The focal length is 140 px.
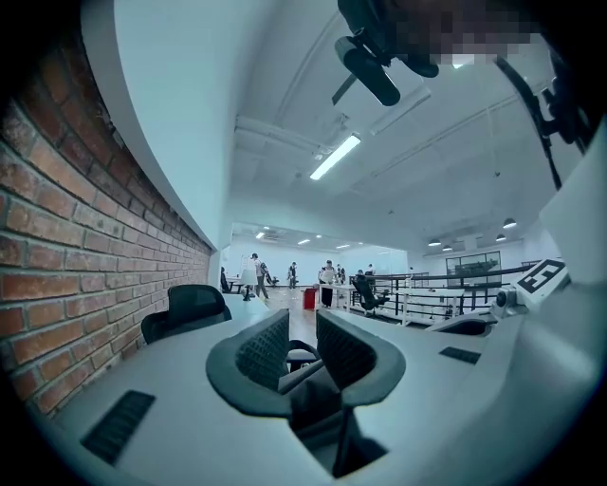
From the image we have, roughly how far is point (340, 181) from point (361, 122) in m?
1.95

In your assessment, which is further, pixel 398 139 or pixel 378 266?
pixel 378 266

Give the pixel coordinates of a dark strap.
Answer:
(308, 375)

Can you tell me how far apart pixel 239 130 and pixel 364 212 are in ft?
12.85

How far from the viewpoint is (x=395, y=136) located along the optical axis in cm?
182.7

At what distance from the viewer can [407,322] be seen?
2.37m

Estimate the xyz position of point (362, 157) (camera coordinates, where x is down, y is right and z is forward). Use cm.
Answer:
(-163.2, 113.8, 242.4)

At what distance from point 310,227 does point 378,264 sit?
260.7cm

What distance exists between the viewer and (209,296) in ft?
2.07

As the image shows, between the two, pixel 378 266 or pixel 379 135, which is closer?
pixel 379 135

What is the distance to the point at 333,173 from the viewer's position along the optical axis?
296.4 cm

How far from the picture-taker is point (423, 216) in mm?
4102

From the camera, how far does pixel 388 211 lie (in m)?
4.31

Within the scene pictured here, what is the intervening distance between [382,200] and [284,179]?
2.92 m

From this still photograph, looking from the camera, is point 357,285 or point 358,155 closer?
point 358,155

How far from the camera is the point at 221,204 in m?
1.97

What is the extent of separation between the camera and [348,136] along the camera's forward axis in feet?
5.06

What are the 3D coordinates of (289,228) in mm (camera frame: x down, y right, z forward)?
(-311, -310, 3238)
